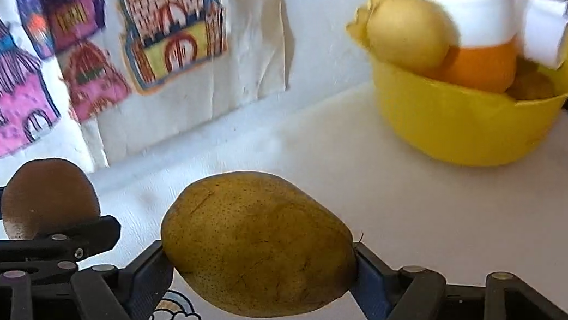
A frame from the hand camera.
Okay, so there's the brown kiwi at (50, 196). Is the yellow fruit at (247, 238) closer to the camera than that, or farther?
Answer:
closer
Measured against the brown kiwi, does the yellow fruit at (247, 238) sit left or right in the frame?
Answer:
right
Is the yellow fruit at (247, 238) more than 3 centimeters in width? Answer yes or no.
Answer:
Yes.
